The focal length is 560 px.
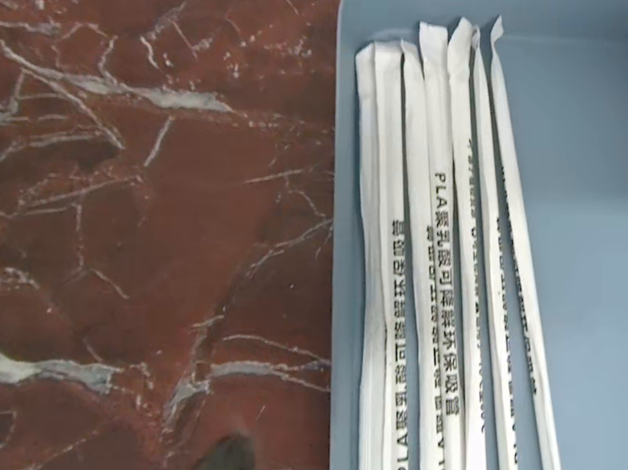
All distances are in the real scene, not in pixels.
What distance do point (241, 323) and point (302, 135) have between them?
7.4cm

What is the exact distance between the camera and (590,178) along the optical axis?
237mm

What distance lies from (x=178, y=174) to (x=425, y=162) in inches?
3.91

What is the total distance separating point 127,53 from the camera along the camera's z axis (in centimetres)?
25.8

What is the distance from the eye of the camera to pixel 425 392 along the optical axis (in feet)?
0.733

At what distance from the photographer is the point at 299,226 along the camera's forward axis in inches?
9.57

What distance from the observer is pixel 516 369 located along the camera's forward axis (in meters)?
0.226

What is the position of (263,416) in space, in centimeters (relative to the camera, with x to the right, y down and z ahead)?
(-1.4, 6.1, 23.4)

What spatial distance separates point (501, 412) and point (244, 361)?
0.100 metres

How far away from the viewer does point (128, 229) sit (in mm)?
247

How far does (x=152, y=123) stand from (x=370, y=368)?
0.128 meters

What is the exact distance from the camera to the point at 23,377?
24.1cm

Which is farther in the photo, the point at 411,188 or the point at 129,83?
the point at 129,83

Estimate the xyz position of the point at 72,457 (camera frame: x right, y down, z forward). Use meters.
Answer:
(-0.076, 0.068, 0.236)

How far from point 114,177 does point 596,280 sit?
203 millimetres

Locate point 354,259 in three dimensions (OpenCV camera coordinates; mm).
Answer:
(18, 8, 237)

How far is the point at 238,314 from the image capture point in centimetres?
24.0

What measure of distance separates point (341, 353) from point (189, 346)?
0.186 ft

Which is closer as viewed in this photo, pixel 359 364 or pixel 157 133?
pixel 359 364

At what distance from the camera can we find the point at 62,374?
0.790 feet
